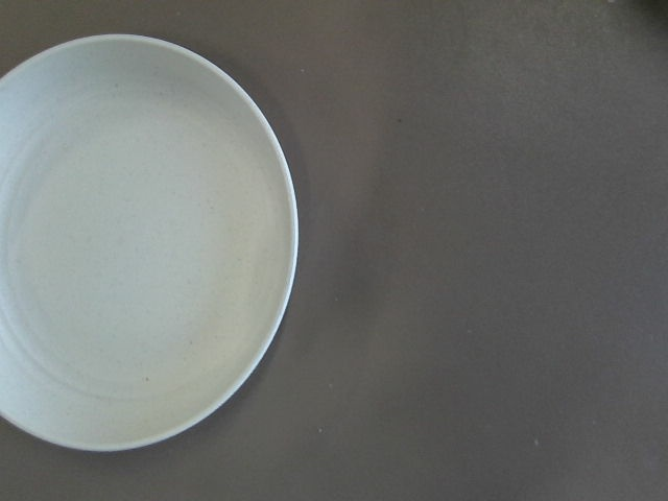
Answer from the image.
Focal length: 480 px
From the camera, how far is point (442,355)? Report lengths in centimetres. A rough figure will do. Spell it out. Twenty-three centimetres.
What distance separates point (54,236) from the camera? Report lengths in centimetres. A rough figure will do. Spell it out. Twenty-seven centimetres.
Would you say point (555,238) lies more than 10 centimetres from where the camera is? Yes.
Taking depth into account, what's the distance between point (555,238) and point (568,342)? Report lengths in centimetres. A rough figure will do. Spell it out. Five centimetres.
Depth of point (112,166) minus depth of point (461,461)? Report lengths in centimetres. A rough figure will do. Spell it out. Four centimetres.
